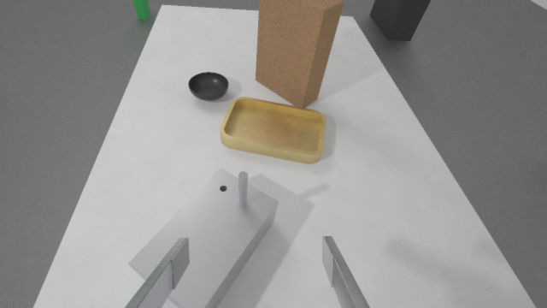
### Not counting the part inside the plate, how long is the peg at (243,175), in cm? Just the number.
6.0

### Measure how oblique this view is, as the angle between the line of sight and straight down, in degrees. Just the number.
40

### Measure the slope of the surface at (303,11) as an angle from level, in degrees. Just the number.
90

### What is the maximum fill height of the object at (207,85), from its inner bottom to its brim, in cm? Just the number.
2.4

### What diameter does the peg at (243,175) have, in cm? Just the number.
1.1

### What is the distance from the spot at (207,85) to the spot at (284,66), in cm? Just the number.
17.8

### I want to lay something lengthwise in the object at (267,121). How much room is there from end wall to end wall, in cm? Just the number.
17.7

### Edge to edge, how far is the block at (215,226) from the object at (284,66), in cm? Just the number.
25.6

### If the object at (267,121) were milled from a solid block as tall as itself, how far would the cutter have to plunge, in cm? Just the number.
1.9

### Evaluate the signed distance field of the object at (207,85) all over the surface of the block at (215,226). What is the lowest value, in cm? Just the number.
20.7

